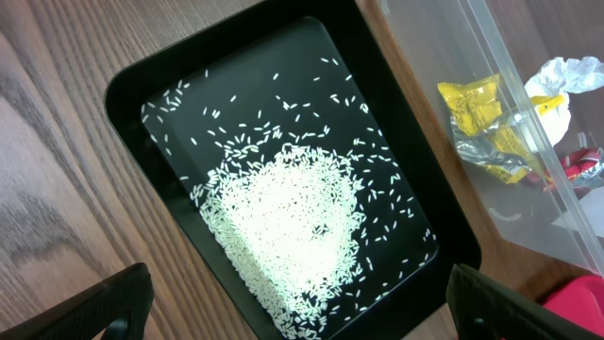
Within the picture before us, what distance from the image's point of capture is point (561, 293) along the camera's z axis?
1.036 feet

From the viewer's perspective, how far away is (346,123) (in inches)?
10.34

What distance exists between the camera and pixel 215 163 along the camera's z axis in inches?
9.34

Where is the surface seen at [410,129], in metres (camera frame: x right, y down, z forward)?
(0.086, -0.033, 0.244)

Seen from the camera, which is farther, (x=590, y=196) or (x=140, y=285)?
(x=590, y=196)

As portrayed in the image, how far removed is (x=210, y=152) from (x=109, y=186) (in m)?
0.08

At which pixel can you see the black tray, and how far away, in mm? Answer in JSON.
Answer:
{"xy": [255, 47], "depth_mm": 243}

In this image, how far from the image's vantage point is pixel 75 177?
217 mm

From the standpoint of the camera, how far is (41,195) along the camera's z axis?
0.698 feet

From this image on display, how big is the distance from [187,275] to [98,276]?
6.2cm

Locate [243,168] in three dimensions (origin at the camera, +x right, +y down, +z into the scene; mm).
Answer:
(-46, -2, 242)

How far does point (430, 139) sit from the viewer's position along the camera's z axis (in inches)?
11.38

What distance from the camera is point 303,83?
25.2 centimetres

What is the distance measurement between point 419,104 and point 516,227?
142 mm

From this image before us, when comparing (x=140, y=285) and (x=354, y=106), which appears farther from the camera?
(x=354, y=106)

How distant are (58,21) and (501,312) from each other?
11.57 inches

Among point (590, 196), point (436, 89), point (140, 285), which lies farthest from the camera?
point (590, 196)

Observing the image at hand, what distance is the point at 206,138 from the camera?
23.5cm
